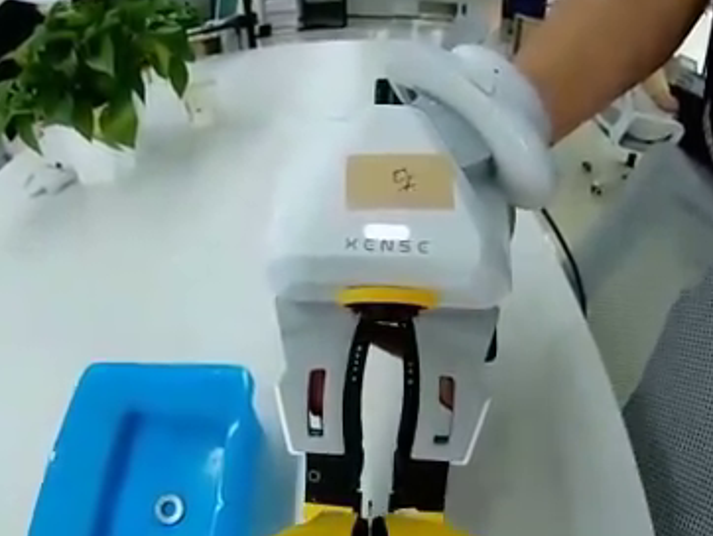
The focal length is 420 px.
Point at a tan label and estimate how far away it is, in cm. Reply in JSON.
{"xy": [383, 182], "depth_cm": 9.3}
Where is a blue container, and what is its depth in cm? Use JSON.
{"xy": [146, 527], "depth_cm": 20.6}
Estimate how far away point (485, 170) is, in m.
0.102
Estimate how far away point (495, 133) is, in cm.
9.2
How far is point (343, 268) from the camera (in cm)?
9.6
